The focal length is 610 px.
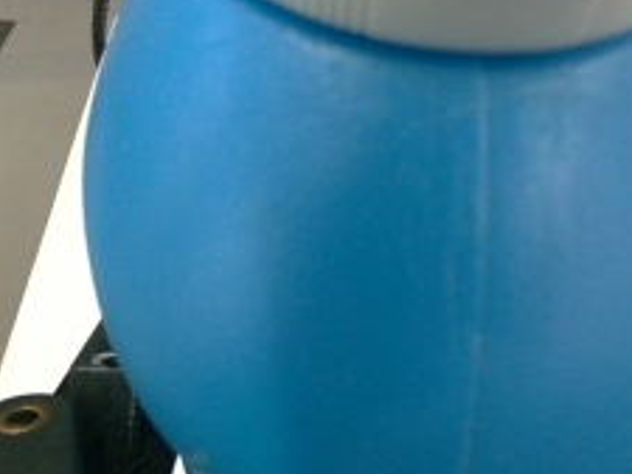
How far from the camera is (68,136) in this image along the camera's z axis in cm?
132.4

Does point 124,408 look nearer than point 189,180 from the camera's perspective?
No

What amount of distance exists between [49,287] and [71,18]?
1497mm

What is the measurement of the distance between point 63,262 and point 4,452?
11.81 inches

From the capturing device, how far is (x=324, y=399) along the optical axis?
0.170 feet

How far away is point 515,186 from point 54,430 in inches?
2.24

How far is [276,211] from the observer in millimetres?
48

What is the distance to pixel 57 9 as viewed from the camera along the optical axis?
1.63 meters

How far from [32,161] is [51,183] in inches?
3.46

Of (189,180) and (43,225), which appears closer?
(189,180)

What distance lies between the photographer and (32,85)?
1425mm

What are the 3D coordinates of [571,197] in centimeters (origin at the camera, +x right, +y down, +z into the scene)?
(1.9, -0.3, 4.7)

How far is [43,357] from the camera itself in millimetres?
304

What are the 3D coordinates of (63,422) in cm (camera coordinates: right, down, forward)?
(-3.0, 2.2, 7.0)

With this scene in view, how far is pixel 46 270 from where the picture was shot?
33.8cm

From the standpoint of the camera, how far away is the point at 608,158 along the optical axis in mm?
47

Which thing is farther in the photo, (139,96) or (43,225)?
(43,225)

